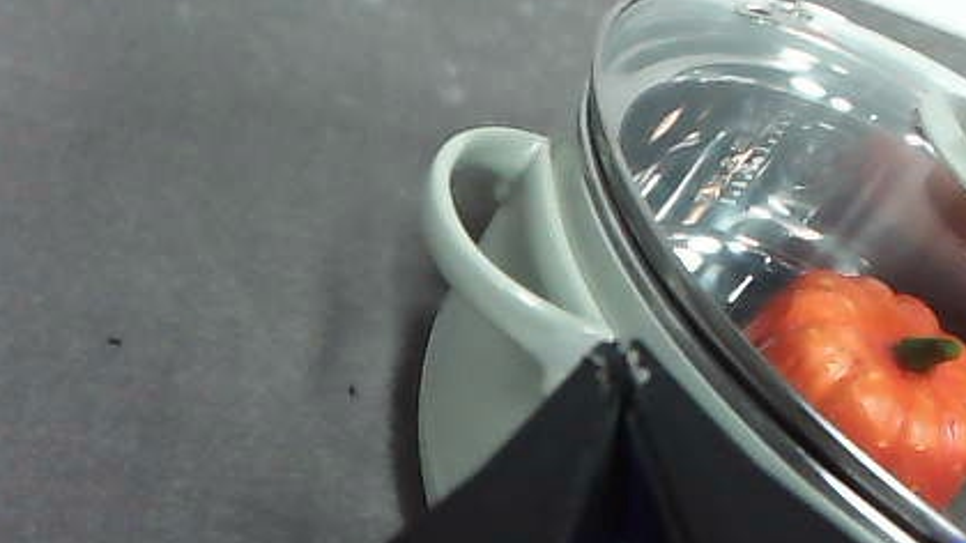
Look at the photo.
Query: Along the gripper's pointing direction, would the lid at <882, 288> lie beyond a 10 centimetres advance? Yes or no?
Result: Yes
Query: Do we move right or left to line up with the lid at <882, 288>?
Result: Right
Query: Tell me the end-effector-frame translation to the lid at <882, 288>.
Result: Right 8.5 centimetres, then down 8.5 centimetres, then forward 18.9 centimetres
